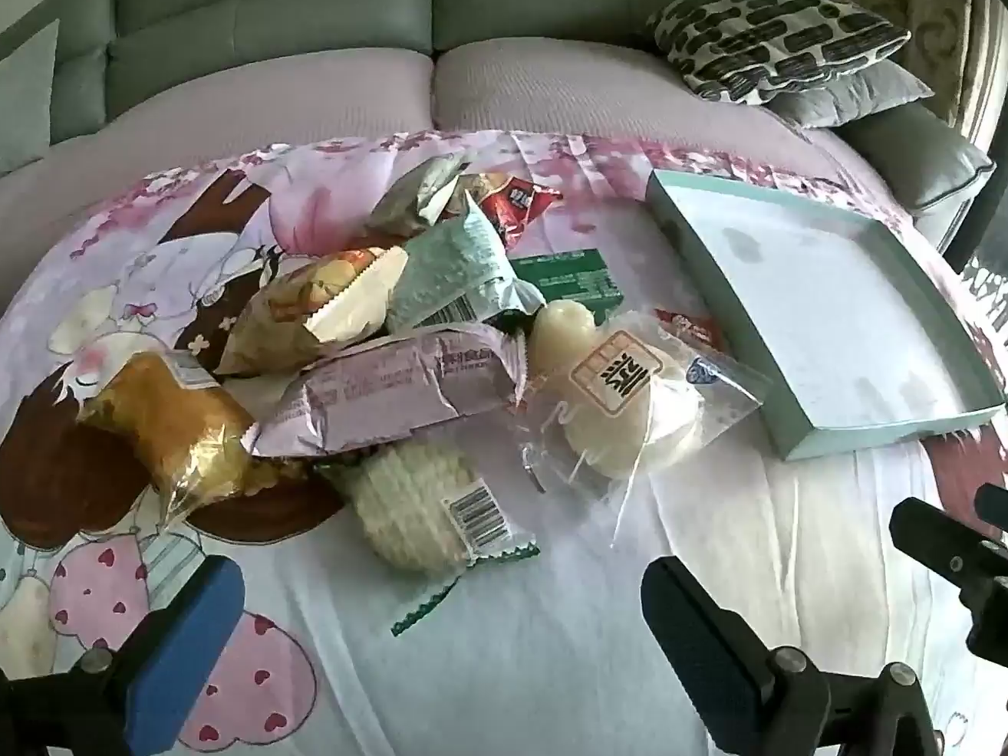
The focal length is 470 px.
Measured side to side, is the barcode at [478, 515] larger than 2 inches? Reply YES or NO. NO
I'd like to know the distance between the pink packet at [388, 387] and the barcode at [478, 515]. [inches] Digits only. 2.2
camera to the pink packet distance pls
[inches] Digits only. 6.5
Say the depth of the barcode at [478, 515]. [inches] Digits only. 6.7
